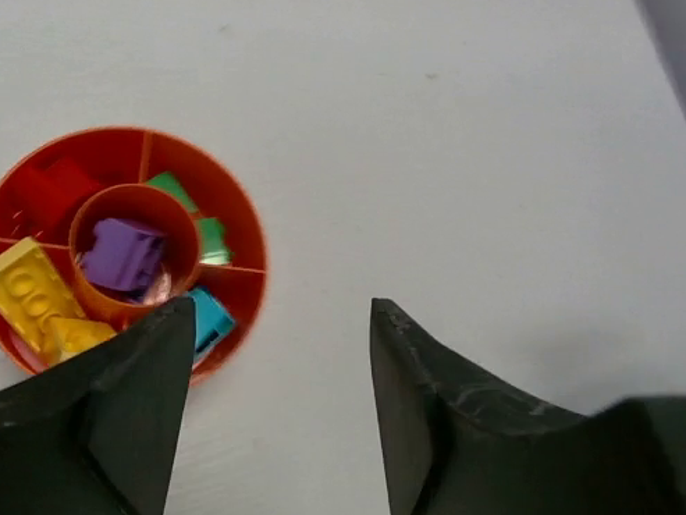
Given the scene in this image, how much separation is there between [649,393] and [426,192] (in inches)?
11.65

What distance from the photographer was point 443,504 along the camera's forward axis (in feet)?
0.249

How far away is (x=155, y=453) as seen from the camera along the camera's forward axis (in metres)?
0.111

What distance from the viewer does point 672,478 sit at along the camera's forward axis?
34mm

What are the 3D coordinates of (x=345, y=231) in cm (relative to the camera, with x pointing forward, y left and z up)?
(44.7, -0.2, 2.1)

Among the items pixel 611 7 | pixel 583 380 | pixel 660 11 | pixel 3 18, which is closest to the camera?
pixel 3 18

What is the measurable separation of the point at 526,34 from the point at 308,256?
38.6 cm

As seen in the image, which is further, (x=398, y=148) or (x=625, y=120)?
(x=625, y=120)

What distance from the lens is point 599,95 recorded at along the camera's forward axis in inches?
25.21

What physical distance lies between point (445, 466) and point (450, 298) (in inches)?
16.20

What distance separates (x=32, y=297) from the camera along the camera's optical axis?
261mm

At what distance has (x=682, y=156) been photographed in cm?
68.0

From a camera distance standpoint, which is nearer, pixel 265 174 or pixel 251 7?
pixel 265 174

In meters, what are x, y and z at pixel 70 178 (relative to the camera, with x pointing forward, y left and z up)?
(0.280, 0.146, 0.042)

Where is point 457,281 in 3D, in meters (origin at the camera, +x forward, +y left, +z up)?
(0.484, -0.098, -0.021)

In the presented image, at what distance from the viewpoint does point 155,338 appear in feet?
0.361

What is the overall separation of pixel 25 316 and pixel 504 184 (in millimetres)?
431

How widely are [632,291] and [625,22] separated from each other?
35.7 cm

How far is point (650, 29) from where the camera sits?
28.50 inches

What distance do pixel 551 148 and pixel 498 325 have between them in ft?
0.691

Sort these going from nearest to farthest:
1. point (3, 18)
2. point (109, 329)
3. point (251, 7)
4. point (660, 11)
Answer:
point (109, 329), point (3, 18), point (251, 7), point (660, 11)

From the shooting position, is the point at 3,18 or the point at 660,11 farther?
the point at 660,11

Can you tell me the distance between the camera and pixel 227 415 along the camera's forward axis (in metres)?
0.370
